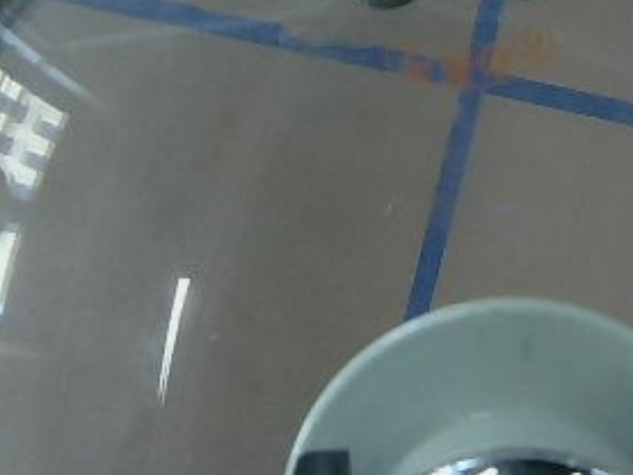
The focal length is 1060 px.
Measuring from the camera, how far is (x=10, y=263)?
8.52 inches

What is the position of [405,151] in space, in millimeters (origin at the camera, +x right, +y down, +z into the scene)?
(32, -31, 381)

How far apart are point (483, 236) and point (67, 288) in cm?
23.7

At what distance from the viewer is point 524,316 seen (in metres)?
0.148

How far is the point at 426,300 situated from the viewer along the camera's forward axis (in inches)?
17.08

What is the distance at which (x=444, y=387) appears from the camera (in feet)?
0.479

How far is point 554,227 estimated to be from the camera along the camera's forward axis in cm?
42.8

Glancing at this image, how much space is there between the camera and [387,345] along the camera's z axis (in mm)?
155

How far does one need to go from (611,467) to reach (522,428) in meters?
0.012

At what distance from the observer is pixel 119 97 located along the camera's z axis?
0.701 ft

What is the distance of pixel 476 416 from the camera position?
0.142 meters

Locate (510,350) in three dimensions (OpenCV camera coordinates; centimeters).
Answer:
(2.7, 1.6, 14.6)

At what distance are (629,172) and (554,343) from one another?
26.6 cm

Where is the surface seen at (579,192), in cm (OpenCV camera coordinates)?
(10.6, -1.7, 41.8)

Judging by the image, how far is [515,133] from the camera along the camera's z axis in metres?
0.412
